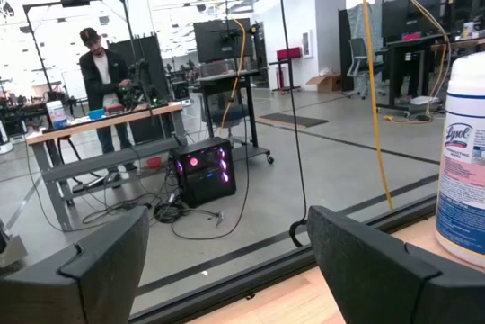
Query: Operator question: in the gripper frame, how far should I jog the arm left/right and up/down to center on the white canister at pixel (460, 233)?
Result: right: 23.5 centimeters, down: 9.8 centimeters
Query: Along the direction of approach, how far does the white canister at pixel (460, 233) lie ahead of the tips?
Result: about 13.8 centimeters
